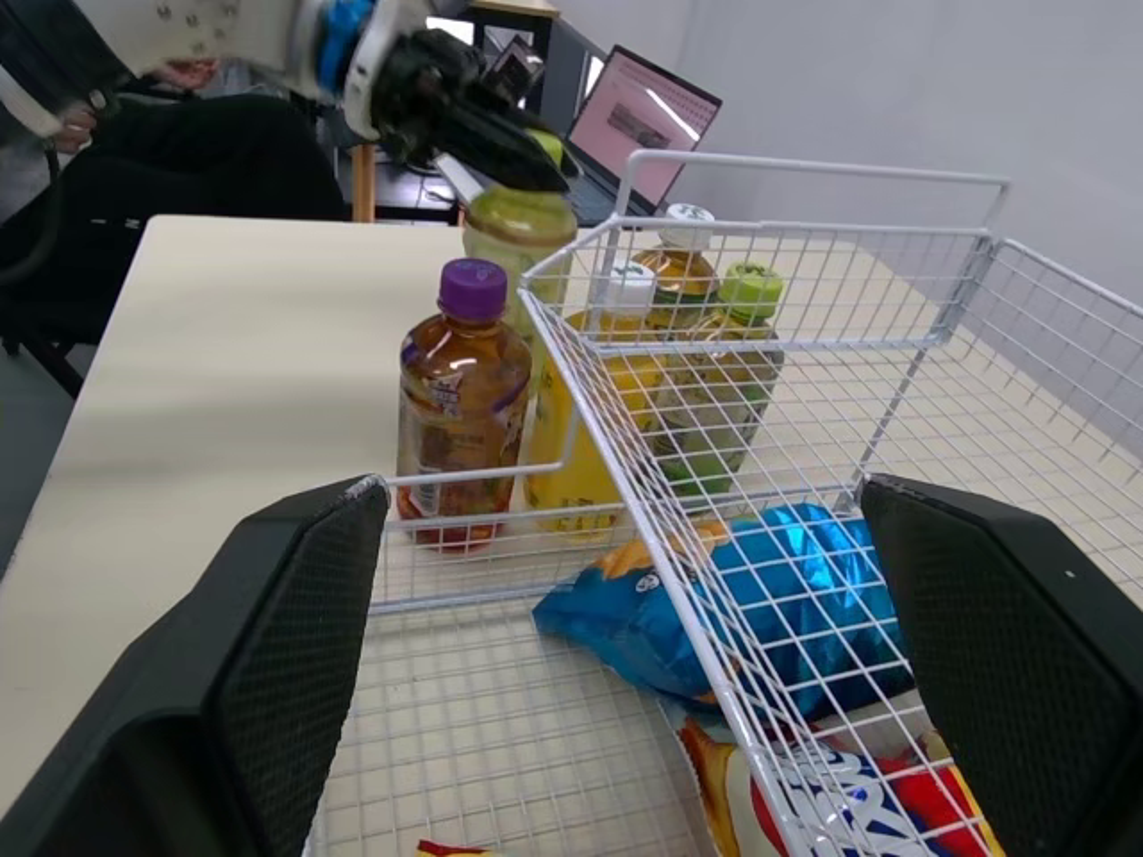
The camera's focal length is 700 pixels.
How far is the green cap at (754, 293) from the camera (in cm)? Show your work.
Real span ≈ 2.8 cm
Endpoints: (724, 282), (778, 302)
Span in the image = sqrt((778 - 724)^2 + (302 - 282)^2) = 58 px
Distance from the camera = focal length * real span / span in the image = 700 * 2.8 / 58 = 33.8 cm
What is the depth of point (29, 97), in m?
0.298
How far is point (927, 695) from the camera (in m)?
0.085
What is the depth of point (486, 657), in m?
0.321
